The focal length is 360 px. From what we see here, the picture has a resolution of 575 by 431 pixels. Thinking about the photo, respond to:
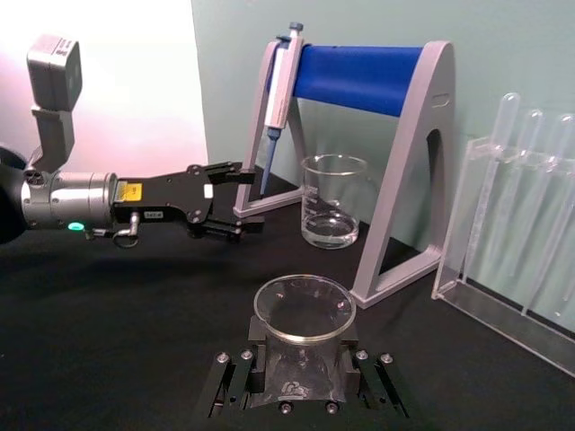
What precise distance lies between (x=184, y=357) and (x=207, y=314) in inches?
2.37

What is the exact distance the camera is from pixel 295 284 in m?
0.165

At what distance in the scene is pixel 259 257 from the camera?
49.1 centimetres

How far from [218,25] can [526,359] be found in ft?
2.848

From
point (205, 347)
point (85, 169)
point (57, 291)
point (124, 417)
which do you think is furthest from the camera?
point (85, 169)

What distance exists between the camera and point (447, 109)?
35.3 cm

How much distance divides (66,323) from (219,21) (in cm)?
73.7

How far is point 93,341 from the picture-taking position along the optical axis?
35.0 centimetres

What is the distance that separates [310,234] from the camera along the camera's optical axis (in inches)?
20.41

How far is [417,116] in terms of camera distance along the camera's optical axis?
1.095 ft

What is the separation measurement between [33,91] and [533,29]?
0.433 m

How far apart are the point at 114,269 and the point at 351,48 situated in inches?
15.91

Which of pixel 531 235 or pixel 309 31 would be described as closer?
pixel 531 235

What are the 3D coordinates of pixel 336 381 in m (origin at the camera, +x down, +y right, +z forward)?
(0.067, 0.021, 0.142)

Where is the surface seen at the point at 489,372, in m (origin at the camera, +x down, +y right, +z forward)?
(0.143, 0.186, 0.320)

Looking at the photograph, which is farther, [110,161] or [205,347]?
[110,161]

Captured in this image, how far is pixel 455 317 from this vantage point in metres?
0.383

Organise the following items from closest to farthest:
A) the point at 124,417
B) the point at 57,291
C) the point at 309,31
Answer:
the point at 124,417 → the point at 57,291 → the point at 309,31

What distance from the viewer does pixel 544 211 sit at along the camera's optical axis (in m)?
0.357

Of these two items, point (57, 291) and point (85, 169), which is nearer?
point (57, 291)

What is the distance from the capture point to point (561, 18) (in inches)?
12.41

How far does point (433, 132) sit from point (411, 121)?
0.043 meters

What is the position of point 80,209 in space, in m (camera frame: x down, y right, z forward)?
(-0.006, -0.193, 0.330)
